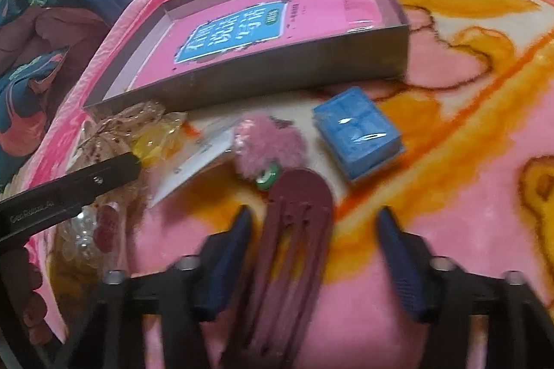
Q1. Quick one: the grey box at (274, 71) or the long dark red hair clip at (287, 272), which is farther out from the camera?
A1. grey box

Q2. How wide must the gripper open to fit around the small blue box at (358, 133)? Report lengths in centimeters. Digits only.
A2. 3.2

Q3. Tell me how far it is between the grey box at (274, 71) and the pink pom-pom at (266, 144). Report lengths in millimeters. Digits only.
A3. 64

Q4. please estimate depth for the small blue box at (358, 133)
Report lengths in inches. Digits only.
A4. 4.8

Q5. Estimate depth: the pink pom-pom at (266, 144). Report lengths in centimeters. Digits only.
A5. 12.4

